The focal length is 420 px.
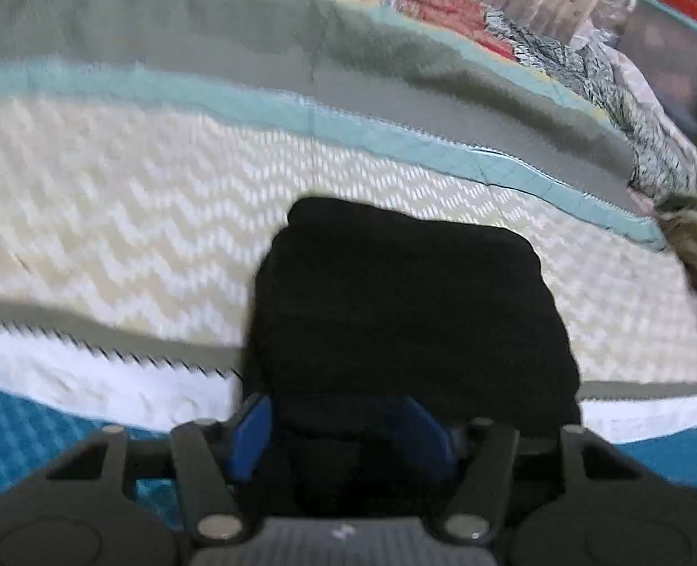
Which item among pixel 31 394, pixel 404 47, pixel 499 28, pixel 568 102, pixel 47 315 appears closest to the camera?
pixel 31 394

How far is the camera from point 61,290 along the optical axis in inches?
7.99

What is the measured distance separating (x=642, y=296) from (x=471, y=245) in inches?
14.22

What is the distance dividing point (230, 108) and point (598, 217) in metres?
0.530

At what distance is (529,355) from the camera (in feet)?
0.700

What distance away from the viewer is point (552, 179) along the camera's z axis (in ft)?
1.866

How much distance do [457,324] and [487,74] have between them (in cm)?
55.6

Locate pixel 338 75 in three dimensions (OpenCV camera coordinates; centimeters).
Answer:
(-1.3, -29.2, 53.6)

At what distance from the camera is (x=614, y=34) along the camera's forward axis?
105.6cm

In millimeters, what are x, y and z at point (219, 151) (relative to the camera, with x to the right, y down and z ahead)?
(-114, -117, 346)

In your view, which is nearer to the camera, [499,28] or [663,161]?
[663,161]

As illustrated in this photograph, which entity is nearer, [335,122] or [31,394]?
[31,394]

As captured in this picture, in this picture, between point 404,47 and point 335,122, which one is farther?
point 404,47

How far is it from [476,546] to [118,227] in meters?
0.274

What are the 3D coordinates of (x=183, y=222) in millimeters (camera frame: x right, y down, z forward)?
(-115, -43, 276)

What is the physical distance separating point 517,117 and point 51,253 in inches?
26.80

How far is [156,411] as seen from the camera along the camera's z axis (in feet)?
0.617

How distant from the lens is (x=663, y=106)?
2.760ft

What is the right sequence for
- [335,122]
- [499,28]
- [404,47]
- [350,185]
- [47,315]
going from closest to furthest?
[47,315]
[350,185]
[335,122]
[404,47]
[499,28]

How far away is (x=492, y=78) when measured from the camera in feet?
1.967

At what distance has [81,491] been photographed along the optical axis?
0.187ft

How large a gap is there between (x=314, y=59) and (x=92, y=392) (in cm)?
52.3

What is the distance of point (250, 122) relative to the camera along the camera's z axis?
1.311 feet
